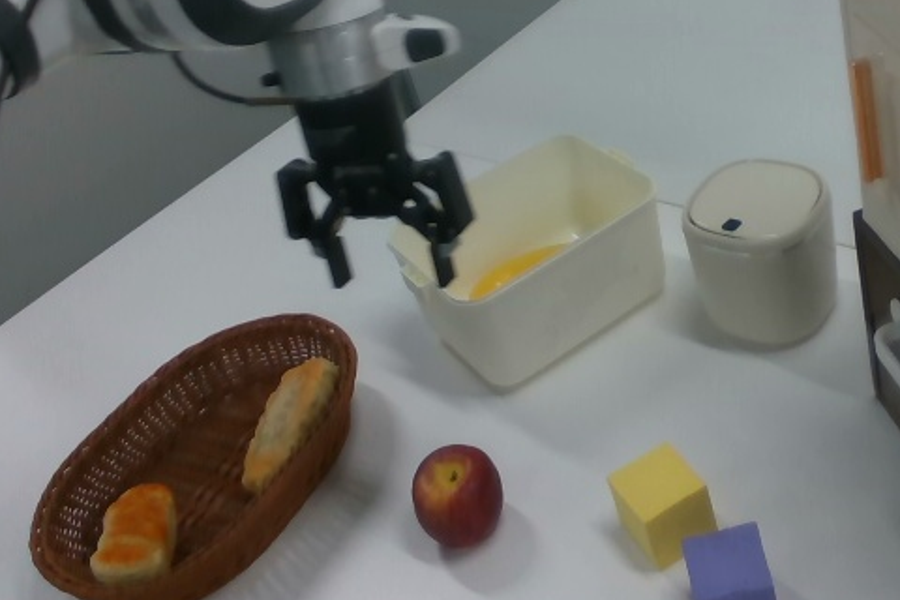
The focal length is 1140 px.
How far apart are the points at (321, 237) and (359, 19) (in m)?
0.189
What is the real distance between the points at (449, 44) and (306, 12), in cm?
11.0
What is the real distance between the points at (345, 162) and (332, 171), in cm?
4.3
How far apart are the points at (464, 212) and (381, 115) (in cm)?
9.7
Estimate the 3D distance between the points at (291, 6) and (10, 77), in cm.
17.3
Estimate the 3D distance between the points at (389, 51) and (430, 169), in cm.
8.9
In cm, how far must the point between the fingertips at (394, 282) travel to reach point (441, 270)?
5.3
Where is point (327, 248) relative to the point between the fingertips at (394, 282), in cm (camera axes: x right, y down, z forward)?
-5.2, -2.7, -0.4
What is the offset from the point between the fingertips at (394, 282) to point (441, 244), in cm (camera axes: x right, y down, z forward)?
4.1, -3.2, -3.8
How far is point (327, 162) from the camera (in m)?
0.816
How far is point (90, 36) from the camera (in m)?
0.739
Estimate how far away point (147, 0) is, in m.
0.688
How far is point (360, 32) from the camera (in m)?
0.784
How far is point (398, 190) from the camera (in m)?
0.839
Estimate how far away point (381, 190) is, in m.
0.836
